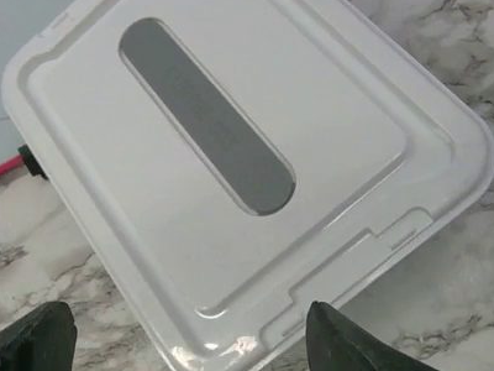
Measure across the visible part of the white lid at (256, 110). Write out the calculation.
Real span ≈ 21.1 cm
Edge pixels: (90, 242), (370, 22)
Apparent span = √((370 - 90)² + (242 - 22)²) = 356 px
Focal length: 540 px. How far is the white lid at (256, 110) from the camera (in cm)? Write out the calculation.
Depth = focal length · real span / apparent span = 540 · 21.1 / 356 = 32.0 cm
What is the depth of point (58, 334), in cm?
13.4
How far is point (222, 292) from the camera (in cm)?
30.1
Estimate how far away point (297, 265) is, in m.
0.290
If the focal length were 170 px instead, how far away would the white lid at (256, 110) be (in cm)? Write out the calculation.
Depth = focal length · real span / apparent span = 170 · 21.1 / 356 = 10.1 cm
